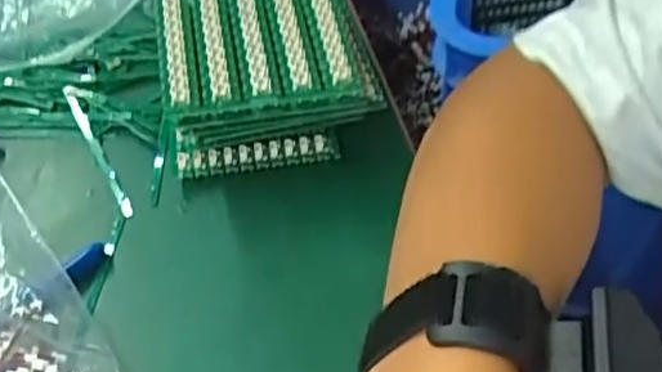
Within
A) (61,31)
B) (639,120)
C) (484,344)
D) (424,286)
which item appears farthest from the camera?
(61,31)

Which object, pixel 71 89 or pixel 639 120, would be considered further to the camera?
pixel 71 89

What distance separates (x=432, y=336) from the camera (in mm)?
232

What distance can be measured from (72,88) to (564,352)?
28.2cm

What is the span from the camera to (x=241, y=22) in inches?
13.90

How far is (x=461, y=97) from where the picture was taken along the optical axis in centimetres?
36.0

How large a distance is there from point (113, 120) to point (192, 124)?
75 mm

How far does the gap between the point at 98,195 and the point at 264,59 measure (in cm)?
10.8

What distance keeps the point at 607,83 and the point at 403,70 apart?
0.60 metres

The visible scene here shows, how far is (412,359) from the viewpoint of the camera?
0.23 m

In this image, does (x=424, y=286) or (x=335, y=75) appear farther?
(x=335, y=75)

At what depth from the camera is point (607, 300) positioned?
26.2 centimetres

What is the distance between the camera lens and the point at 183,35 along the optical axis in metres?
0.34

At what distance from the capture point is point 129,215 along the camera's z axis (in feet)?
1.17

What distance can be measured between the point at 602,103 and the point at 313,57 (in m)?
0.12

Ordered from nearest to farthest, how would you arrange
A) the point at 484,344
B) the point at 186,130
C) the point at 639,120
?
the point at 484,344, the point at 639,120, the point at 186,130

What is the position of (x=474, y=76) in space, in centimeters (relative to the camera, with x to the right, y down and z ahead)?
(6.9, -5.3, 36.2)

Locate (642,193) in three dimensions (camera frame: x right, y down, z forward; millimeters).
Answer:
(137, 3, 340)

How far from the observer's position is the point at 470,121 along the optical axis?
0.35 meters

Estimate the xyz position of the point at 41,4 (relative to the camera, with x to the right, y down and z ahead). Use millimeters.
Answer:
(-171, -107, 423)

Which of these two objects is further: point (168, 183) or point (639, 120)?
point (168, 183)

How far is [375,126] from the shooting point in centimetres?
37.1

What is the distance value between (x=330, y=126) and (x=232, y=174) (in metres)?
0.05
